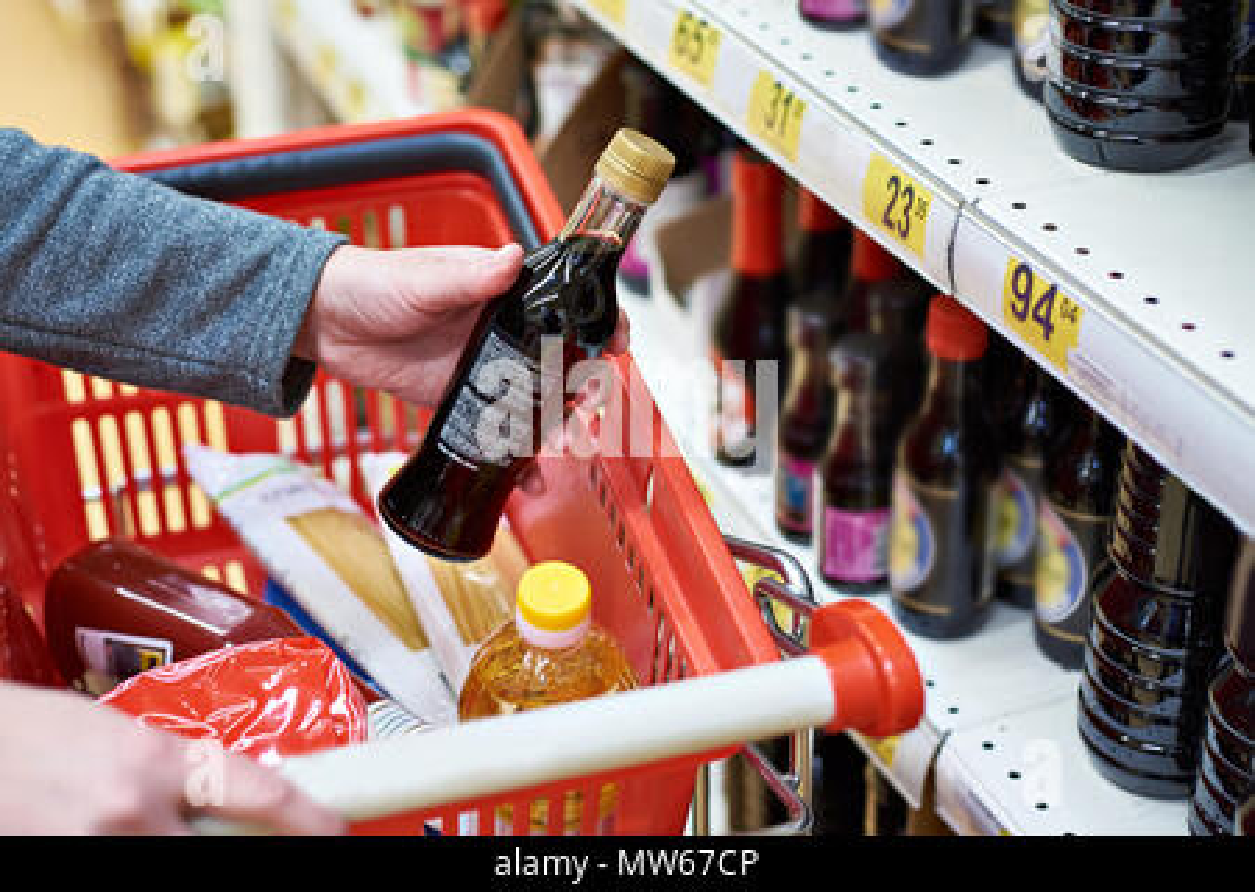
The gold bottle cap @ (637,165) from the plastic oil bottle @ (548,670), distance? Measure in metres. No need to be exact.
Answer: about 0.3 metres
Across, is the gold bottle cap @ (637,165) bigger than 0.01 metres? Yes or no?
Answer: yes
I'm wondering whether the plastic oil bottle @ (548,670) is less wide than 0.04 metres. Yes or no?
Answer: no
